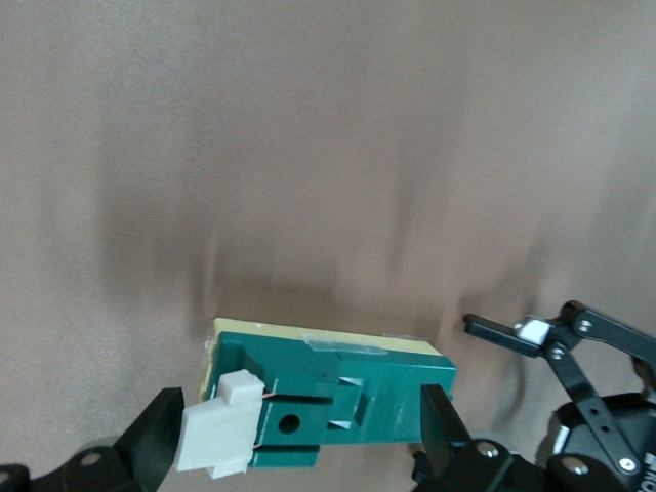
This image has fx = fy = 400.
Can you tell how far the switch seen at (338, 400) is from the camera (mm)? Leave out the unit.
168
What's the depth to the spot at (195, 365) (mm)? Leave out the unit.
181
Find the distance between the spot at (195, 213) and the camera. In mm, please. Leave out the unit.
167
